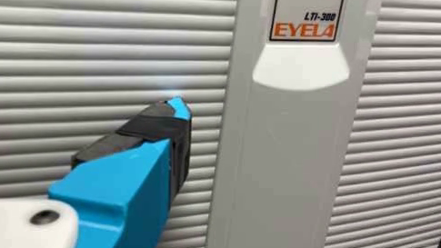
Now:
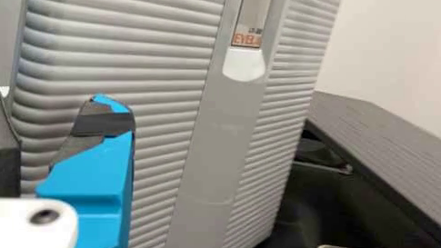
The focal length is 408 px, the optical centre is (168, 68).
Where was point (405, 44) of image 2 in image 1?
out of view
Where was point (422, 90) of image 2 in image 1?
out of view
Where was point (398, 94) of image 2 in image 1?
out of view
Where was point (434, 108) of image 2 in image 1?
out of view
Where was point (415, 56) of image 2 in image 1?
out of view
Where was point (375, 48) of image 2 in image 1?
out of view
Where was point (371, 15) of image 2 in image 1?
out of view
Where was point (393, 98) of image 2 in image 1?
out of view
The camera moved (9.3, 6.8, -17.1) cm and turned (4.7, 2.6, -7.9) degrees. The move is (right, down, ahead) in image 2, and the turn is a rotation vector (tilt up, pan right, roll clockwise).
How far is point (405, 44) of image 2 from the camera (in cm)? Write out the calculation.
Same point in image 1: out of view, so can't triangulate
Depth by eye: about 84.4 cm
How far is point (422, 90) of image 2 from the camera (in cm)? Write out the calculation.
Same point in image 1: out of view, so can't triangulate
Depth by eye: about 84.2 cm
